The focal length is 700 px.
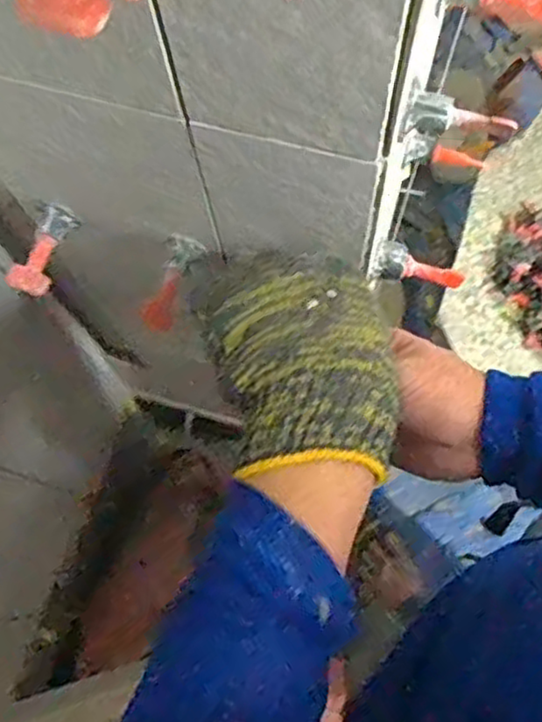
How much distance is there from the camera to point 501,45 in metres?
1.647

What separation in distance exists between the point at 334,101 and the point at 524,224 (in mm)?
910

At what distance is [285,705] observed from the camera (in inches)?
13.24

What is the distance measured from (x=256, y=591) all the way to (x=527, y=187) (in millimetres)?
966

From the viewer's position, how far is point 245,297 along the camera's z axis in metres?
0.347

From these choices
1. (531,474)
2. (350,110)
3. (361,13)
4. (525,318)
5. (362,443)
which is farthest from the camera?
(525,318)

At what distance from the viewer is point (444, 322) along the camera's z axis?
1.066 m

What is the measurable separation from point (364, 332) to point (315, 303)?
28 mm

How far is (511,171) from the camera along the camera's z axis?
112.5 centimetres

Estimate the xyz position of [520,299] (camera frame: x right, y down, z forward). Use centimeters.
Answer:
(38.9, -9.7, 107.9)

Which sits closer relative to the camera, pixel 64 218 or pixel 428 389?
pixel 428 389

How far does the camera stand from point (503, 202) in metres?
1.142

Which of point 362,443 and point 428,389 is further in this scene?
point 428,389

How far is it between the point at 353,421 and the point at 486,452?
12.4 cm

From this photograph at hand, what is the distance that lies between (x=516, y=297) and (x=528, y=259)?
0.061 meters

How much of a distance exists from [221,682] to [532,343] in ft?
2.826

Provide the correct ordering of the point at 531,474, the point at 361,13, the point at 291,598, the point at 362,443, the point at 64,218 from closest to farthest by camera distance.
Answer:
the point at 361,13
the point at 362,443
the point at 291,598
the point at 531,474
the point at 64,218

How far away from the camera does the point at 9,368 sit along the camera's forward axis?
67.4 cm

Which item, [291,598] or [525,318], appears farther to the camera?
[525,318]

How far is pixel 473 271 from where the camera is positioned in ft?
3.601

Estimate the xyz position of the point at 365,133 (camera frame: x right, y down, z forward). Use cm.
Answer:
(4.0, -9.5, 28.3)

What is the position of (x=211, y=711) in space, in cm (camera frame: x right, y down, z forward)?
(-2.5, 15.0, 32.7)

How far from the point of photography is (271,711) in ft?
1.095
